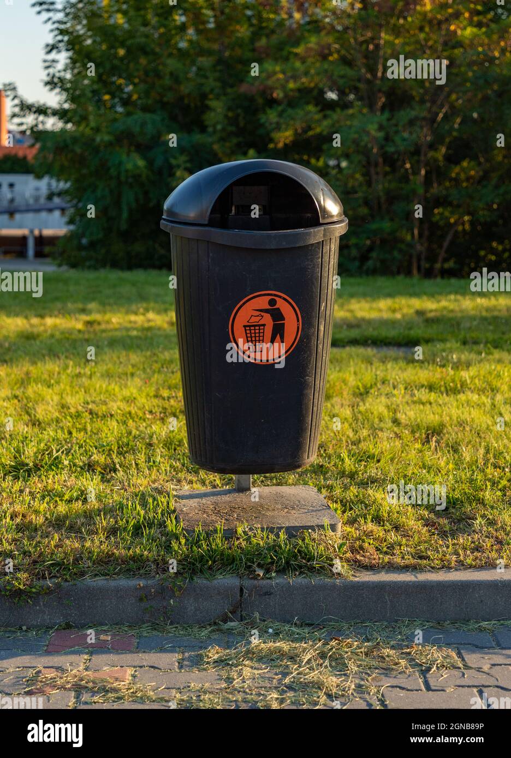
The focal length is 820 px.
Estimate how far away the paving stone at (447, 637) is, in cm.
321.9
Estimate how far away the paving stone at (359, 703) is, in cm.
273.6
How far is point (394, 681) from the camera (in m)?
2.889
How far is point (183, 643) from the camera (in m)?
3.170
